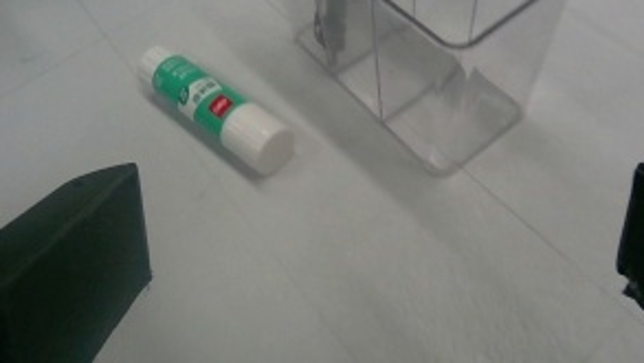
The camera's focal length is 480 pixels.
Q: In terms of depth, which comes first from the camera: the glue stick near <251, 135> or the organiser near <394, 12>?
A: Pretty sure it's the organiser.
